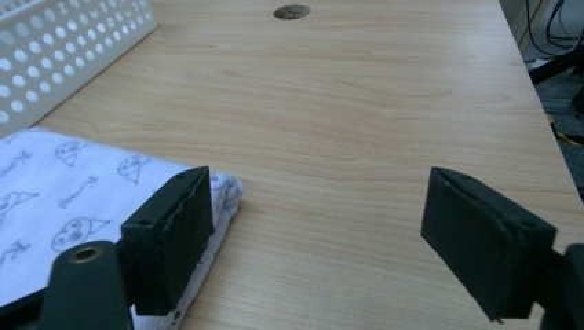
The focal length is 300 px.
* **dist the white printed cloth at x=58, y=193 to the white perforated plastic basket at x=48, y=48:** 6.7 inches
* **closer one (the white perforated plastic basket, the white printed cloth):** The white printed cloth
